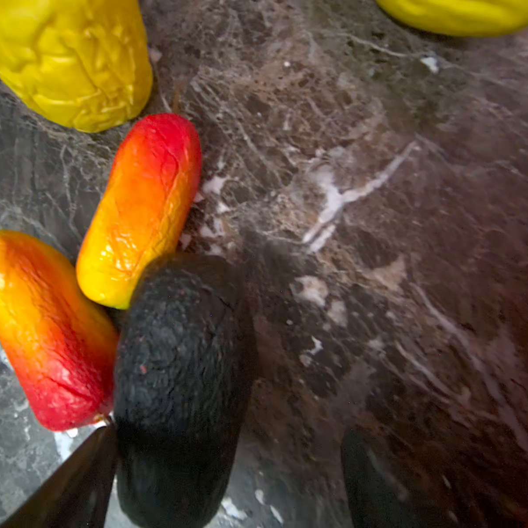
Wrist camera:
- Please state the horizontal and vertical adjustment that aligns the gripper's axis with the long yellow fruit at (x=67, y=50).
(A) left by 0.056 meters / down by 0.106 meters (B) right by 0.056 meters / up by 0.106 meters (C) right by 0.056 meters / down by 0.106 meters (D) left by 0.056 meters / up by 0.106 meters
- (D)
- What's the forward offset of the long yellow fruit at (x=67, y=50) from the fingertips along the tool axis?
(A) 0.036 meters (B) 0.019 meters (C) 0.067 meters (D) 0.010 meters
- (C)
